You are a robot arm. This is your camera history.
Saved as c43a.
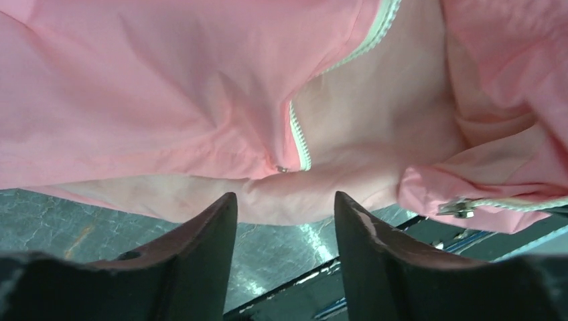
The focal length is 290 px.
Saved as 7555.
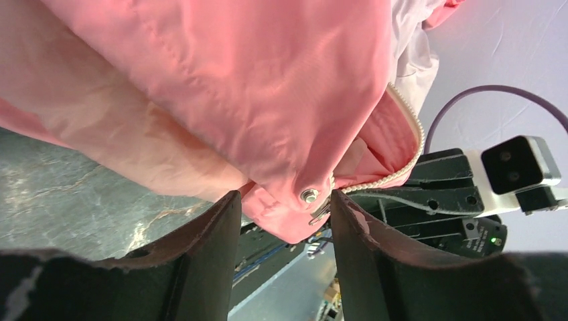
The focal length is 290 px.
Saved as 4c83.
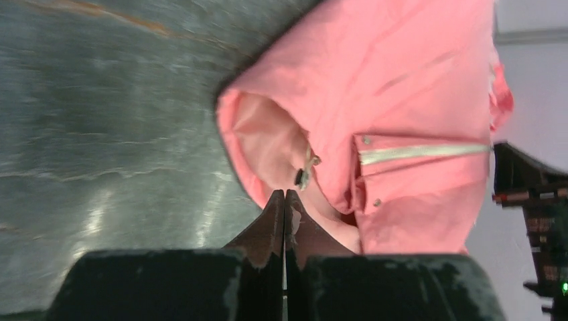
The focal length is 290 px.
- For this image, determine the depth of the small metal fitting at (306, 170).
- 0.247 m
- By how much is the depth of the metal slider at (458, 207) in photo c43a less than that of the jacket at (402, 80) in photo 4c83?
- 0.152 m
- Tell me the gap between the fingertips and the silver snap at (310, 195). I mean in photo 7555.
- 0.022 m
